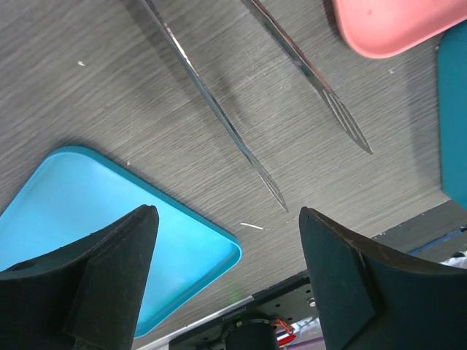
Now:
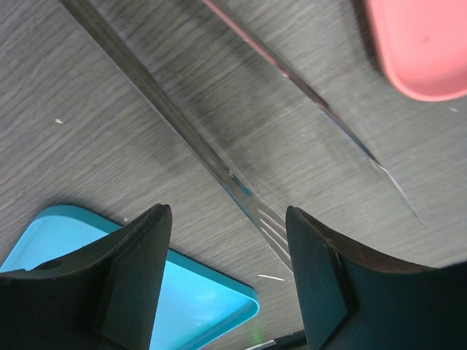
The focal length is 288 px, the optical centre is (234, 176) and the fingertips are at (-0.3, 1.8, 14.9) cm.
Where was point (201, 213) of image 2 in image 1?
[195, 158]
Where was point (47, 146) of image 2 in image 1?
[67, 86]
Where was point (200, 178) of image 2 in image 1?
[197, 123]
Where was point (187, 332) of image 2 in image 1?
[173, 290]
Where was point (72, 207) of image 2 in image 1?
[82, 148]
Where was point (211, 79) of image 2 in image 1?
[212, 34]
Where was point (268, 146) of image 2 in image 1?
[253, 95]
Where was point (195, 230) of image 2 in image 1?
[189, 175]
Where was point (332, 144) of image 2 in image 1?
[303, 96]
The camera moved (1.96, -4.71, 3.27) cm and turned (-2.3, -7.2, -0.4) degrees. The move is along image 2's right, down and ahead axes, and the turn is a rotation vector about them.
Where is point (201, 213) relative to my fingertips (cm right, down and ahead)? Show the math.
In image 1: (195, 158)
Lens distortion: small
Corrected for the turn = (195, 158) rotated by (2.3, 7.2, 0.4) degrees = (232, 146)
Shift in y = 146 − 213 = -67 px
Pixels from centre = 146 − 176 = -30 px
Depth = (focal length × move down − pixels from centre × move ahead) ÷ shift = (288 × (-4.71) − (-30) × 3.27) ÷ (-67) = (-1356.48 − (-98.1)) ÷ (-67) = -1258.38 ÷ (-67) = 18.8 cm
Right of the camera = (x − centre x) × depth ÷ focal length = (201 − 234) × 18.8 ÷ 288 = -2.2 cm
Down from the camera = (y − centre y) × depth ÷ focal length = (213 − 176) × 18.8 ÷ 288 = 2.4 cm
Offset = (right, down, depth) − fingertips = (-2.2, 2.4, 18.8) − (-0.3, 1.8, 14.9) = (-1.9, 0.6, 3.9) cm
Between the fingers? no
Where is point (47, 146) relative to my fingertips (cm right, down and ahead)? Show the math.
In image 1: (67, 86)
Lens distortion: small
Corrected for the turn = (67, 86) rotated by (2.3, 7.2, 0.4) degrees = (111, 78)
Shift in y = 78 − 146 = -68 px
Pixels from centre = 78 − 176 = -98 px
Depth = (focal length × move down − pixels from centre × move ahead) ÷ shift = (288 × (-4.71) − (-98) × 3.27) ÷ (-68) = (-1356.48 − (-320.46)) ÷ (-68) = -1036.02 ÷ (-68) = 15.2 cm
Right of the camera ≈ -10.0 cm
Down from the camera ≈ -1.6 cm
Offset = (right, down, depth) − fingertips = (-10.0, -1.6, 15.2) − (-0.3, 1.8, 14.9) = (-9.7, -3.4, 0.3) cm
Between the fingers? no
